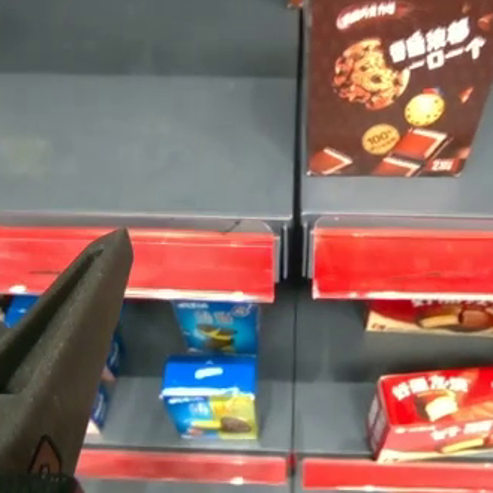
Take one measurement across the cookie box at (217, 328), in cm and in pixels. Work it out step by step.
Physical size: about 9.8 cm
Opposite edges: (182, 328), (256, 328)
Apparent size = 256 - 182 = 74 px
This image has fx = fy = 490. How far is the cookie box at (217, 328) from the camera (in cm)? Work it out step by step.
Depth = focal length * physical size / apparent size = 490 * 9.8 / 74 = 64.9 cm
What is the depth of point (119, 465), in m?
0.628
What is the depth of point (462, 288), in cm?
29.6
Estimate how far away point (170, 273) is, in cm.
28.8
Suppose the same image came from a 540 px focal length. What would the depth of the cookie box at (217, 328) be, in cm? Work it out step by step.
Depth = focal length * physical size / apparent size = 540 * 9.8 / 74 = 71.5 cm
